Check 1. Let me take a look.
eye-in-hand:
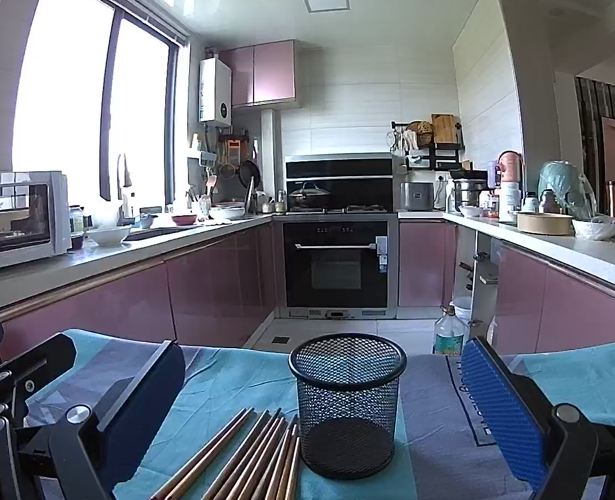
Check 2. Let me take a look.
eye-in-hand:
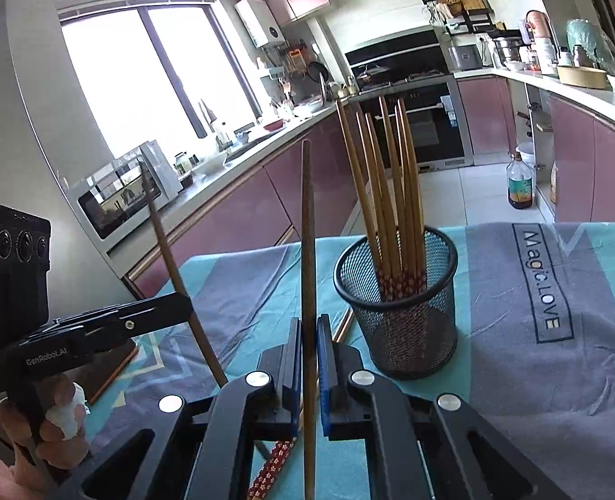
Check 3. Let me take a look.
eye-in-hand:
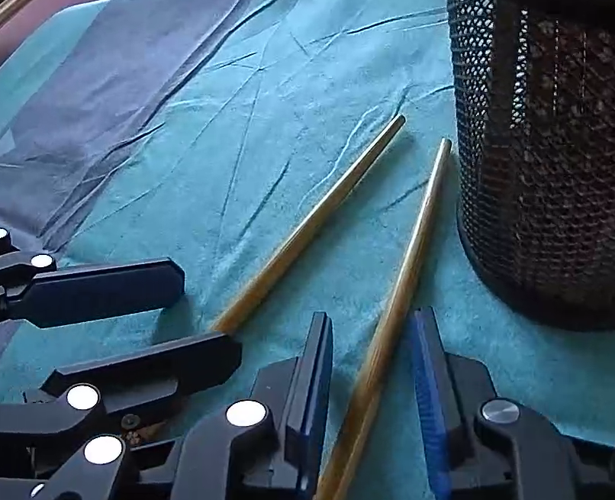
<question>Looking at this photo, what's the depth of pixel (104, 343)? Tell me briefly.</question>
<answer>Somewhere near 0.5 ft.</answer>
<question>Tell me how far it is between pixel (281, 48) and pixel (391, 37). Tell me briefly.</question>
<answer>It's about 0.2 ft.</answer>
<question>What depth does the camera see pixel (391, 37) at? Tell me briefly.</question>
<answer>Looks like 0.7 ft.</answer>
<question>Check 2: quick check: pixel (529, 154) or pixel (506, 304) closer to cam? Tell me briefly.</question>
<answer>It's pixel (506, 304).</answer>
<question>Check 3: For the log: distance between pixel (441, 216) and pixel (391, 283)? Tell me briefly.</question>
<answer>That's roughly 0.1 ft.</answer>
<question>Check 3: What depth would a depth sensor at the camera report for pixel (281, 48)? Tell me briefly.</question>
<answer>Estimated at 0.7 ft.</answer>
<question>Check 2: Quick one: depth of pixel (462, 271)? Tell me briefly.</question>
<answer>Around 0.9 ft.</answer>
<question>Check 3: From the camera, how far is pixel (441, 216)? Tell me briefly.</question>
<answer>0.5 ft, roughly.</answer>
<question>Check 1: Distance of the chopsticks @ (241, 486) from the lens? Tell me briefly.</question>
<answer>It's 0.7 ft away.</answer>
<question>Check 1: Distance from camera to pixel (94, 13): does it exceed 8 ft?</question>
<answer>no</answer>
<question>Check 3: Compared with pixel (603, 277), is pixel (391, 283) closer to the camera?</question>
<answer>no</answer>
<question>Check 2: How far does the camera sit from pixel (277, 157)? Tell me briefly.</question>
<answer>Its depth is about 4.0 ft.</answer>
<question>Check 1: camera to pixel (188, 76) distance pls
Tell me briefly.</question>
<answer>Approximately 7.2 ft.</answer>
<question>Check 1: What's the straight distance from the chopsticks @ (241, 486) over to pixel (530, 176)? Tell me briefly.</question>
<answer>Approximately 6.0 ft.</answer>
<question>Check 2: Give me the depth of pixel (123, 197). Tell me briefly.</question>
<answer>It's roughly 2.5 ft from the lens.</answer>
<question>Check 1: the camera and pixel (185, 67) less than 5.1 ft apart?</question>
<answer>no</answer>
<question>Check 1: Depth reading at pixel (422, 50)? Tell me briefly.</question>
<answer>Looks like 8.2 ft.</answer>
